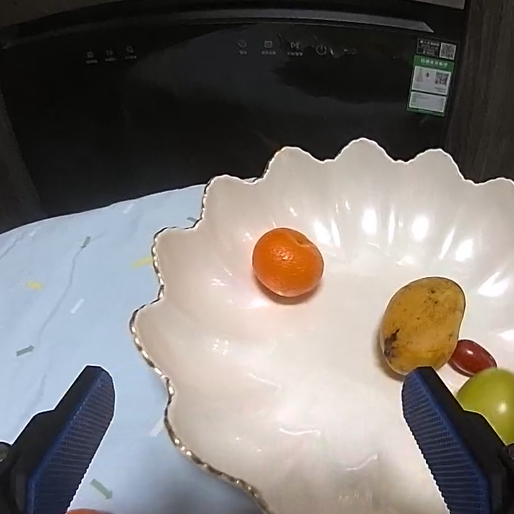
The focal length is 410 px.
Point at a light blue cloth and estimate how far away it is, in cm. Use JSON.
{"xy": [10, 299], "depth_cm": 28.4}
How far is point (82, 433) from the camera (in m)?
0.086
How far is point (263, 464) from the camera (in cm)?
17.3
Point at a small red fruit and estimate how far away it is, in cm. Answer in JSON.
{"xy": [474, 358], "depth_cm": 21.3}
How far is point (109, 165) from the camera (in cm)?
53.1
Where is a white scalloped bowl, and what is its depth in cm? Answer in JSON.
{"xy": [237, 340], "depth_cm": 24.5}
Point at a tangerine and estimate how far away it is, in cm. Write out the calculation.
Position in the image: (288, 260)
Endpoints: (253, 252), (322, 275)
Size in pixels = √((322 - 253)² + (275 - 252)²) = 73 px
True size ≈ 4.7 cm
Distance = focal length · true size / size in pixels = 410 · 4.7 / 73 = 26.4 cm
